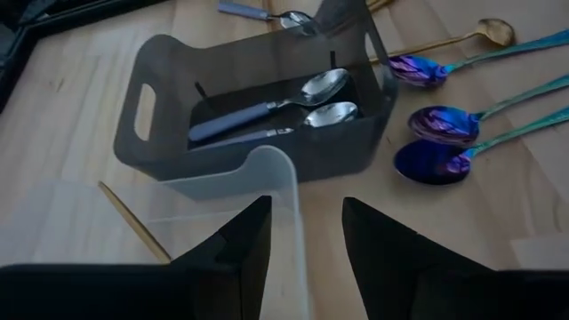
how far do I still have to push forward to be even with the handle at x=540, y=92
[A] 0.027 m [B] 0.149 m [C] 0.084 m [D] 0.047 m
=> [B] 0.149 m
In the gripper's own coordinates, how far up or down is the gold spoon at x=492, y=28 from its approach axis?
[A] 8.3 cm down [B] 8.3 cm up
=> [B] 8.3 cm up
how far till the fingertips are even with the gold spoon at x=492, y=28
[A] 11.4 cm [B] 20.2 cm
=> [B] 20.2 cm
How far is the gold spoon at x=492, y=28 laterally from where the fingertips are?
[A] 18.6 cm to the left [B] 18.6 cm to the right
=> [B] 18.6 cm to the right
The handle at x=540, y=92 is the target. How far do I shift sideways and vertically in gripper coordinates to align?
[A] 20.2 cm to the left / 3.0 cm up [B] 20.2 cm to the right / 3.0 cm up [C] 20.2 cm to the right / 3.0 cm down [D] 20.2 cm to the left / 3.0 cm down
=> [B] 20.2 cm to the right / 3.0 cm up
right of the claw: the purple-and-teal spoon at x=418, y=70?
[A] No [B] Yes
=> [B] Yes
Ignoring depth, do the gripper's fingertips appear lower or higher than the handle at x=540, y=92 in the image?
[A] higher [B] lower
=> [B] lower
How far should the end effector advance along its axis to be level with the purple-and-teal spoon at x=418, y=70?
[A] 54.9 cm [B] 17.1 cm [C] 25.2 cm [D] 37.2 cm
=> [B] 17.1 cm
